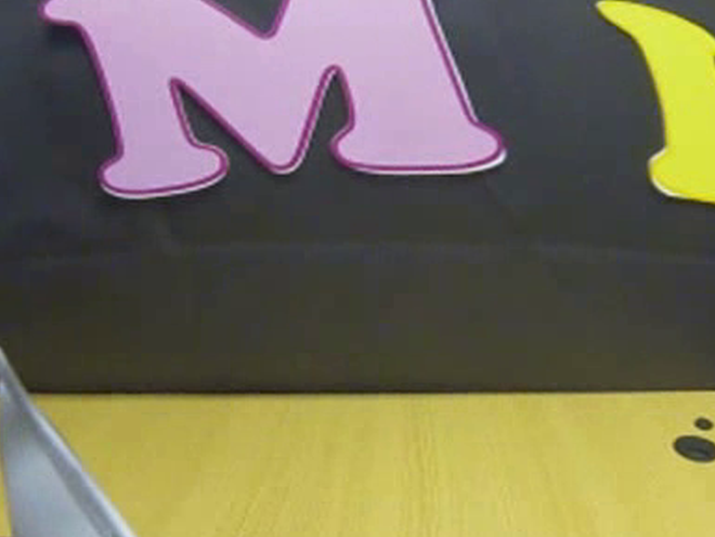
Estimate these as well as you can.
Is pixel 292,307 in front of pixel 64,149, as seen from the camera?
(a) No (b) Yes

(a)

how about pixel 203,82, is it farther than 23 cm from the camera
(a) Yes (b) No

(a)

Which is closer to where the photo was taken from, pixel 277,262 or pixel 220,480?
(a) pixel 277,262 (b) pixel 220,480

(b)

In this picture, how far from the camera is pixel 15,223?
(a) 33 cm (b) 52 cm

(b)

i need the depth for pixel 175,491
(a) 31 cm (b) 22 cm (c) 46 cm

(c)

